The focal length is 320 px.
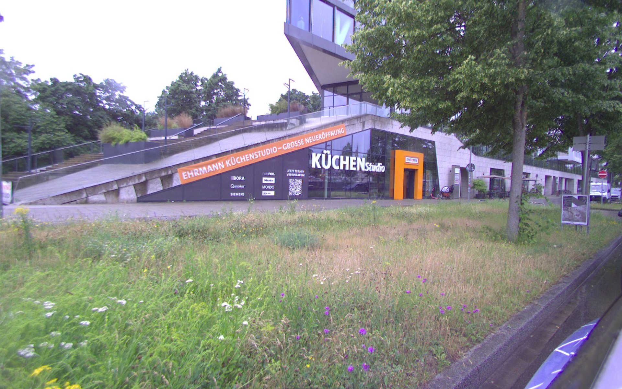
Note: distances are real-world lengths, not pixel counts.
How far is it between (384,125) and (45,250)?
78.6 ft

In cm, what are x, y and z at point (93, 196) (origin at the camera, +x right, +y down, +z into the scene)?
(-928, 22, 1399)

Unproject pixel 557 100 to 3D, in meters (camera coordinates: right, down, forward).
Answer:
(6.41, -2.23, 8.24)

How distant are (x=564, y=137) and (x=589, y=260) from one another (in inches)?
523

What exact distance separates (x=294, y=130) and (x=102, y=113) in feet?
92.6

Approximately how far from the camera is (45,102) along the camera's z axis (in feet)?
109

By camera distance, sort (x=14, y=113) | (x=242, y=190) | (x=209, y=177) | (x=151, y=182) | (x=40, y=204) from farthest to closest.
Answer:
(x=14, y=113) > (x=242, y=190) > (x=209, y=177) > (x=151, y=182) > (x=40, y=204)

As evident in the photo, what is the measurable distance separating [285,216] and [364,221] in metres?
2.43

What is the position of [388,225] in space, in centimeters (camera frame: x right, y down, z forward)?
(237, 96, 929)

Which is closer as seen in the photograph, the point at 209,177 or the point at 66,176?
the point at 66,176

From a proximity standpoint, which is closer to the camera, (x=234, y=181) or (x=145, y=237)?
(x=145, y=237)

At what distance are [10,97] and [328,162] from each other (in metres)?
34.1

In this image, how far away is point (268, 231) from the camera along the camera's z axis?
759 cm

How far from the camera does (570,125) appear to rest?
578 inches

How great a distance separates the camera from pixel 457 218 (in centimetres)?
1123

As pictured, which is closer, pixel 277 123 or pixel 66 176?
pixel 66 176

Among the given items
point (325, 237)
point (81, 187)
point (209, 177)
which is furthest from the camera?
point (209, 177)

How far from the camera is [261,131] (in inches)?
927

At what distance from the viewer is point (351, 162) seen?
23.3 meters

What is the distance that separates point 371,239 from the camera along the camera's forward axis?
23.3 feet

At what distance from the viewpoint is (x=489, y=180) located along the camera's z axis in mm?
40568

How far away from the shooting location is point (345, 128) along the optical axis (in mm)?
22999

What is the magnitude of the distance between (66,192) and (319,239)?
12.4 m
